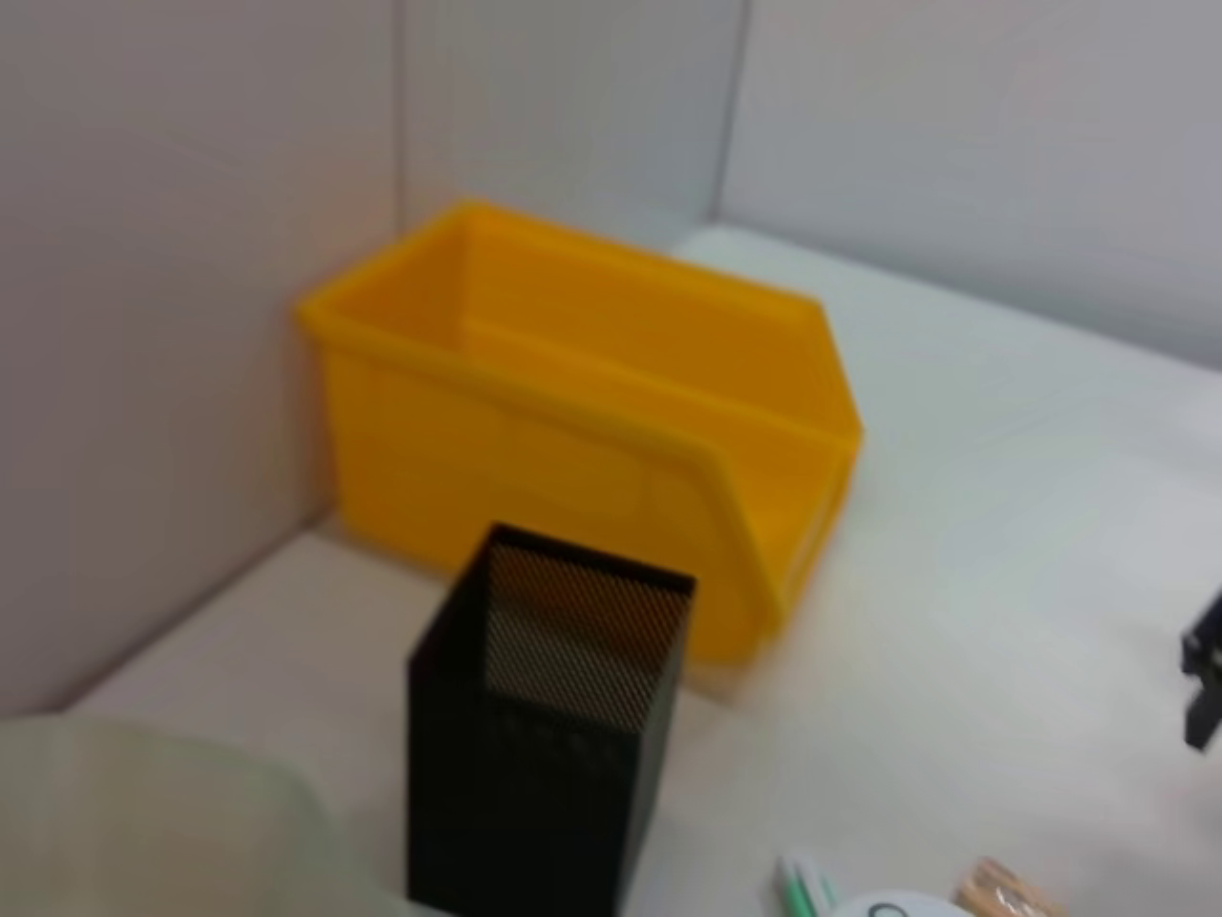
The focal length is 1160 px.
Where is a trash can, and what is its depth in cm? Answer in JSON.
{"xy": [571, 421], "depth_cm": 44.5}
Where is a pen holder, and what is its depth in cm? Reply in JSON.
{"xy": [545, 728], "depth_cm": 33.0}
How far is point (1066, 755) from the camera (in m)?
0.482
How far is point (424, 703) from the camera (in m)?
0.337
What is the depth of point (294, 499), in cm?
54.1
